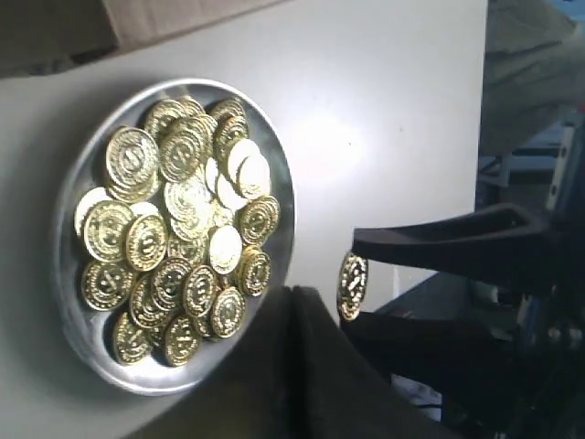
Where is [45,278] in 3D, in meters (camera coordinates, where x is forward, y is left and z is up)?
(0.230, 0.124, -0.040)

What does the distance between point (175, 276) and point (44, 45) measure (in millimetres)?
169

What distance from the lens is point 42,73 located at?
16.8 centimetres

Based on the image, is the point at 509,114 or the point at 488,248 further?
the point at 509,114

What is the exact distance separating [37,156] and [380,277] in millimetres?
430

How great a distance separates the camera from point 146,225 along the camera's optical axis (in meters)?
0.268

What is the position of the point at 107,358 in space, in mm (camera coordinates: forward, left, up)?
(254, 103, -89)

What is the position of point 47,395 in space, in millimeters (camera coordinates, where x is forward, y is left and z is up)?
(235, 126, -102)

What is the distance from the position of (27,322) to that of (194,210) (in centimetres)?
11.3

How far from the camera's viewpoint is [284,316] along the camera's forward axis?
0.097 metres

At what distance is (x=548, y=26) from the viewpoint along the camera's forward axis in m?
1.060

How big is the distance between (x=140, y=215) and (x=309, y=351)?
203mm

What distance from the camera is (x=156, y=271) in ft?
0.907

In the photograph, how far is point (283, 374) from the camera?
0.079 meters

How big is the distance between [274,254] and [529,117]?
1226 mm

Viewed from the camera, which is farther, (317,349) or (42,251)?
(42,251)

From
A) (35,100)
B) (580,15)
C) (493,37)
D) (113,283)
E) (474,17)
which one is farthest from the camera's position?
(580,15)

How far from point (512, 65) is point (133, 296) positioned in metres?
1.101

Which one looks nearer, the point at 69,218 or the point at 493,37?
the point at 69,218

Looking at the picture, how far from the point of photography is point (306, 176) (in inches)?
16.31

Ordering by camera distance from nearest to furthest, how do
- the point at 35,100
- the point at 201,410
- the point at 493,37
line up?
1. the point at 201,410
2. the point at 35,100
3. the point at 493,37

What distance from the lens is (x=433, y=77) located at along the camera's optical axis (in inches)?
25.84

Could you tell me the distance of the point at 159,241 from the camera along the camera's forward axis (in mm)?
277
